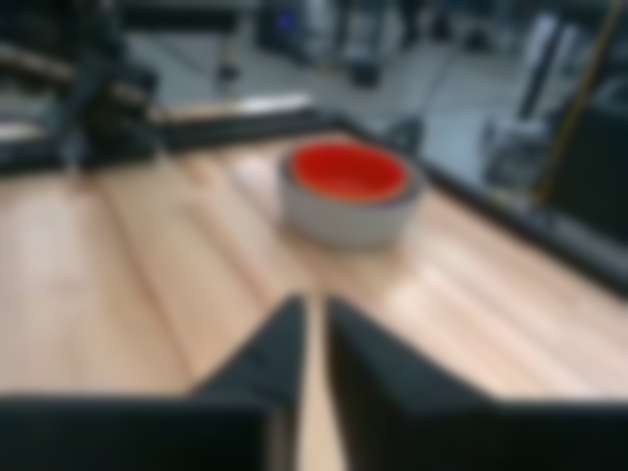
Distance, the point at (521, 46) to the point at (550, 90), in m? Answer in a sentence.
The actual distance between the point at (521, 46) and the point at (550, 90) is close to 1.96m.
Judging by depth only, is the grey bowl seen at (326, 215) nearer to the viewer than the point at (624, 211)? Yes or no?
Yes.
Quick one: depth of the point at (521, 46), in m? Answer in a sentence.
The picture puts the point at (521, 46) at a depth of 5.47m.
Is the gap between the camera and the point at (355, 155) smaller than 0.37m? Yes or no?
No.
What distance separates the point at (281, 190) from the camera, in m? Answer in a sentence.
The z-distance from the camera to the point at (281, 190) is 0.43m.
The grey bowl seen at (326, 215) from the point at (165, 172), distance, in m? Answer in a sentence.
Measured in 3D, the distance from the grey bowl seen at (326, 215) to the point at (165, 172) is 0.23m.
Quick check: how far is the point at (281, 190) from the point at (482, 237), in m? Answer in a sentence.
The vector from the point at (281, 190) to the point at (482, 237) has a length of 0.23m.
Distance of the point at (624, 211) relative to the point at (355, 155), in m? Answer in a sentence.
The direct distance between the point at (355, 155) and the point at (624, 211) works out to 2.07m.
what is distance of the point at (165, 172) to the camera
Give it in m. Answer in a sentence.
The distance from the camera to the point at (165, 172) comes out to 0.52m.
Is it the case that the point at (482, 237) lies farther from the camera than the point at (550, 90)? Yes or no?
No.
